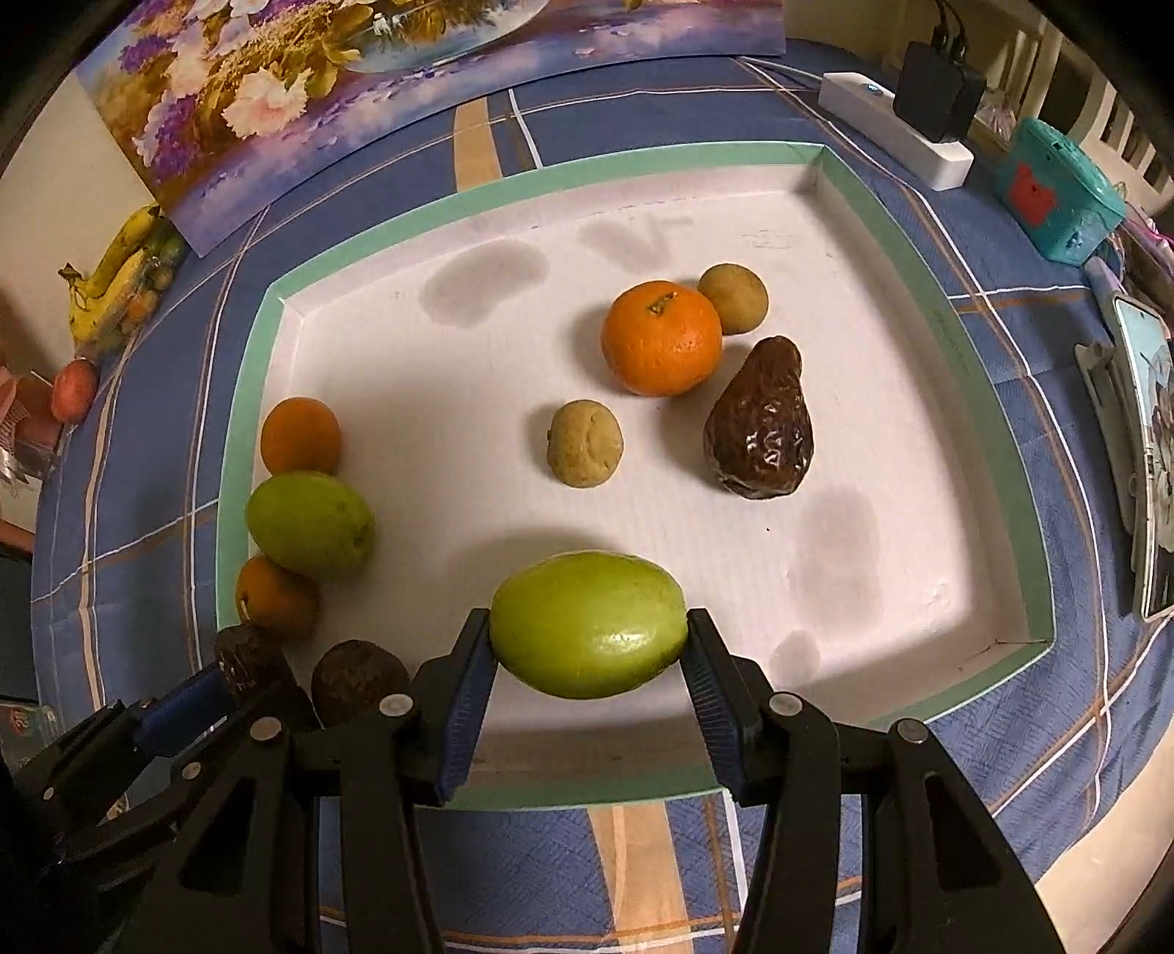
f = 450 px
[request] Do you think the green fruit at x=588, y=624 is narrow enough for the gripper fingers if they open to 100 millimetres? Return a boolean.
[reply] true
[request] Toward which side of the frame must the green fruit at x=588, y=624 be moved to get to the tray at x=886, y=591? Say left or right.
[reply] right
